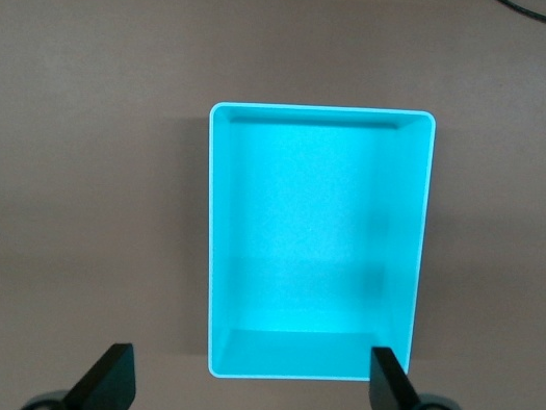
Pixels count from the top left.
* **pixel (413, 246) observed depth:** 42.3 centimeters
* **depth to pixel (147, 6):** 45.8 centimeters
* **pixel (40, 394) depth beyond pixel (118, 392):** 40.9 centimeters
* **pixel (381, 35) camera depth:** 46.1 centimeters
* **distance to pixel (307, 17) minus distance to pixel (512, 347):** -6.9 centimeters
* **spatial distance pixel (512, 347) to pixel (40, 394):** 64.0 centimeters
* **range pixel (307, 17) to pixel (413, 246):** 28.3 centimeters
